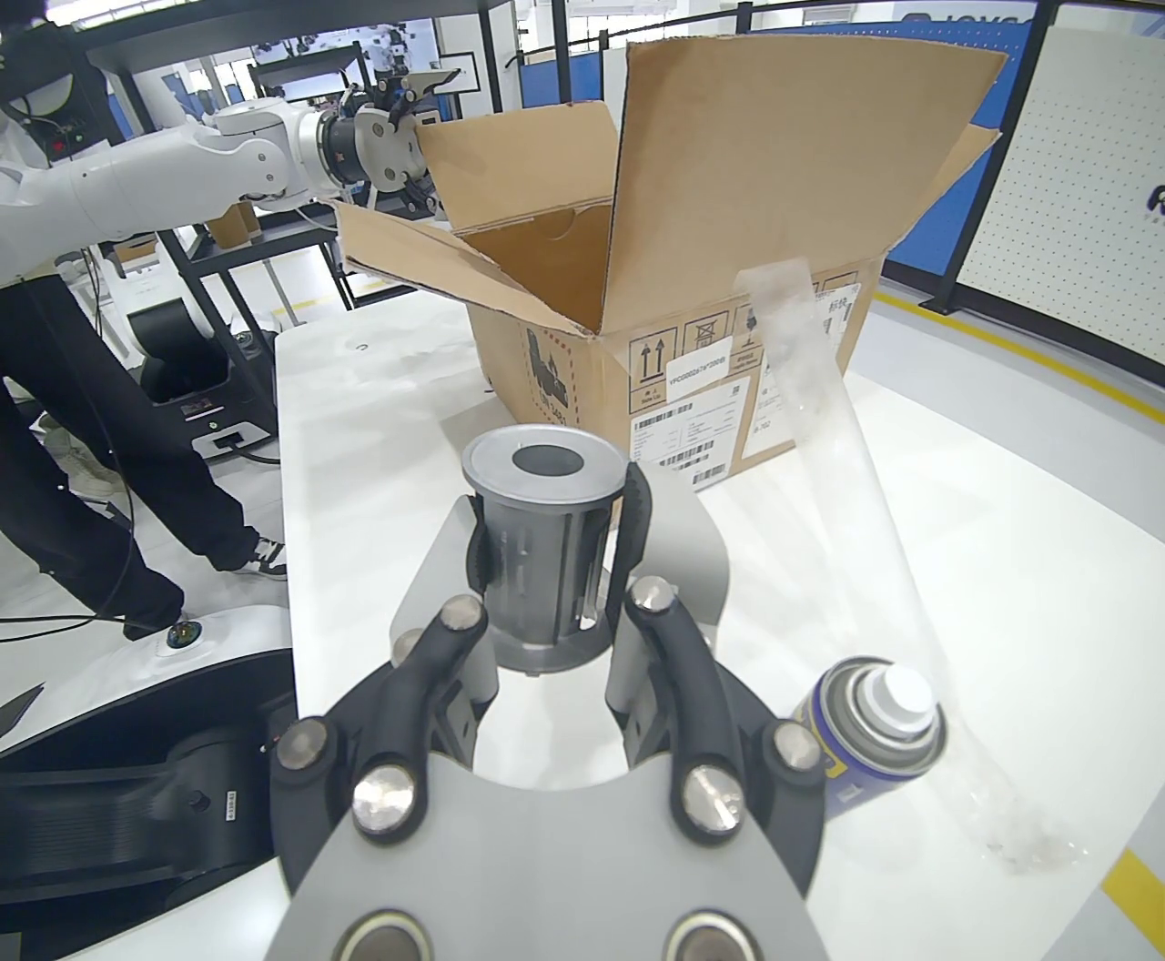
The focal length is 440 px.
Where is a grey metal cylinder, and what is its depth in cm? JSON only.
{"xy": [548, 485], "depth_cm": 10.9}
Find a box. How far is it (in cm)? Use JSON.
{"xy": [564, 205], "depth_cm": 46.5}
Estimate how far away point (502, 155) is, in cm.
44.9
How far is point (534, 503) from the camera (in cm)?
10.3
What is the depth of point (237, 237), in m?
0.804
